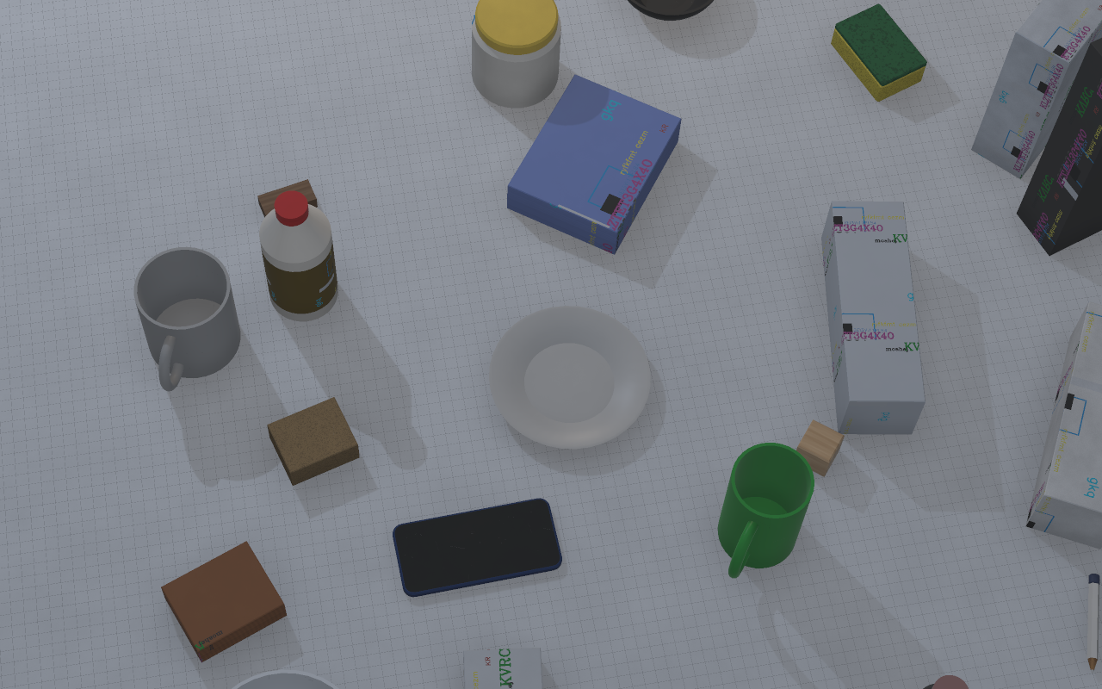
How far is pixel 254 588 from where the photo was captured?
177.8cm

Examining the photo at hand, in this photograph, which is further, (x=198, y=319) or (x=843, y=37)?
(x=843, y=37)

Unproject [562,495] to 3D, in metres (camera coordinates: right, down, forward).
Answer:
(0.011, 0.139, 1.862)

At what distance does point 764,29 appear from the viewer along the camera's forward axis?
2.128 meters

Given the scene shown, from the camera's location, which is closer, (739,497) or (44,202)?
(739,497)

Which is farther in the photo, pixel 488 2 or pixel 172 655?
pixel 488 2

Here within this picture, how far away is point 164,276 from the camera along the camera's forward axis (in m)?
1.892

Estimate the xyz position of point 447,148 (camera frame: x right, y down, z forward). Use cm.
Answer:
(-10.5, -19.7, 204.3)

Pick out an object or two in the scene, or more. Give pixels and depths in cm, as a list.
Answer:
- mug [186,301]: 194.3 cm
- box [224,601]: 177.1 cm

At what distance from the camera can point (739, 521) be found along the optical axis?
1.770 m

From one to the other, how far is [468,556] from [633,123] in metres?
0.479

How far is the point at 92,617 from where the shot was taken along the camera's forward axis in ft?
5.876

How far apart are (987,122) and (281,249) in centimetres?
71.2

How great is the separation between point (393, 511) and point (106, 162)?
480mm

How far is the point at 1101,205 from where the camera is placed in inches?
77.22

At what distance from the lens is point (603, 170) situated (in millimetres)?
1986

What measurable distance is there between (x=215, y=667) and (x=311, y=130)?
57.2 centimetres

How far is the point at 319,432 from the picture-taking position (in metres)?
1.853
